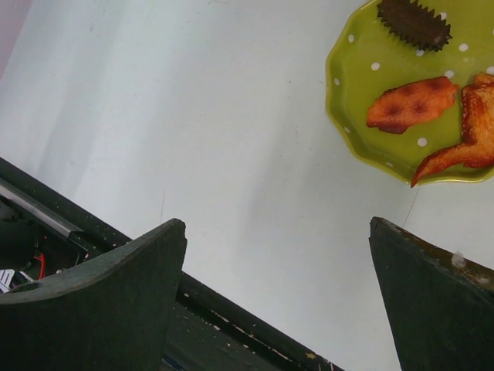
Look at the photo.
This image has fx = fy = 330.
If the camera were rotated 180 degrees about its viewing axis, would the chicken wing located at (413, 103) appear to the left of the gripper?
yes
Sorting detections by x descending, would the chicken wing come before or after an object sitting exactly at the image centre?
before
